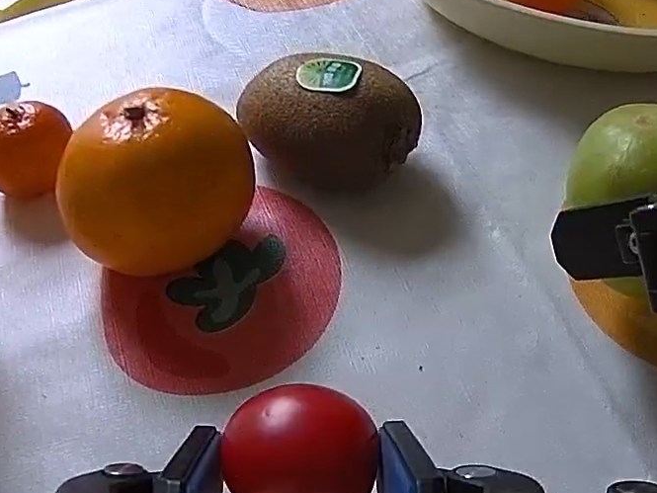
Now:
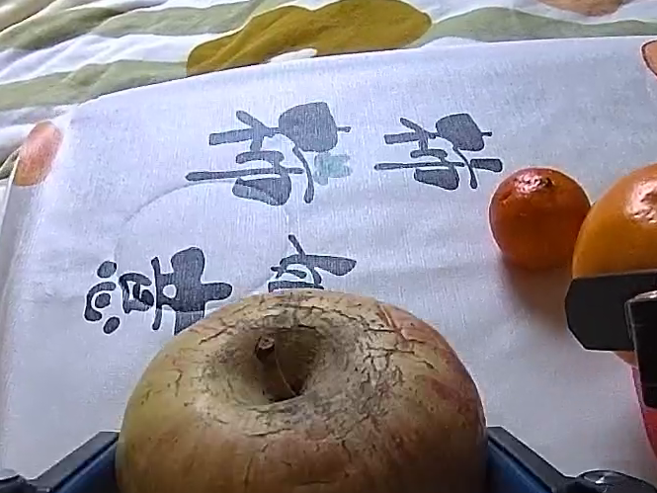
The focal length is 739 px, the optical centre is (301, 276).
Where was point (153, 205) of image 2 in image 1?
out of view
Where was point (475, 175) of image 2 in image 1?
hidden
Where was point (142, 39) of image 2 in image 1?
out of view
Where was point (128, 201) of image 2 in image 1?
out of view
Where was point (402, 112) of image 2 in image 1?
out of view
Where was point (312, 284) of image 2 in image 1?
out of view
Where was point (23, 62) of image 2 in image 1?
out of view
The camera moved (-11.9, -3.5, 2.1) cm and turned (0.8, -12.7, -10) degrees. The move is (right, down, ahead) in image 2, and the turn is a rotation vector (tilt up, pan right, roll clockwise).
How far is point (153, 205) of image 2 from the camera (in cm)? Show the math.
Match in image 1: out of view, so can't triangulate
Depth by eye ≈ 30.4 cm
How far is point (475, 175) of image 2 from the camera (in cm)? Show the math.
Match in image 1: hidden, so can't triangulate
Depth by eye ≈ 29.6 cm
